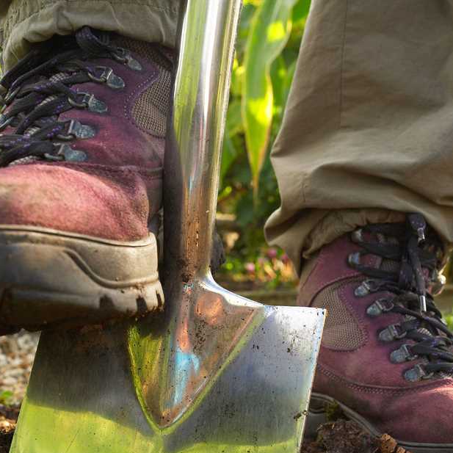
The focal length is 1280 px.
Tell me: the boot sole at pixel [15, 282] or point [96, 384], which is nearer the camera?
boot sole at pixel [15, 282]

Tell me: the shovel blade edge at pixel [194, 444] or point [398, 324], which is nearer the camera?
shovel blade edge at pixel [194, 444]

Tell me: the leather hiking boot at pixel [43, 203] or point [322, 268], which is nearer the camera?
leather hiking boot at pixel [43, 203]

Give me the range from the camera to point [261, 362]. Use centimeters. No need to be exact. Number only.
82

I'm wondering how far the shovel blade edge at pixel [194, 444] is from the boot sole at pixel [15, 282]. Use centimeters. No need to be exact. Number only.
16

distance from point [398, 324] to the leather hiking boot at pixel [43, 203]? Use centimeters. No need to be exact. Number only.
38

